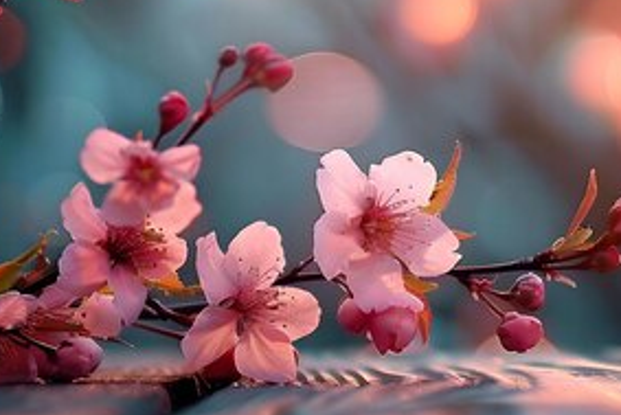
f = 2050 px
Would a ruler show the pink flower located at (380, 229) as wider than 0.7 inches? -> Yep
How wide do my fingers need to spread to hold the pink blossom on branch located at (249, 308)? -> About 1.2 inches
Distance of the pink blossom on branch located at (249, 308) from the lens? -> About 17.2 inches
What is the true 3D distance from the pink flower located at (380, 229) to the pink blossom on branch located at (249, 308)? -> About 1.3 inches
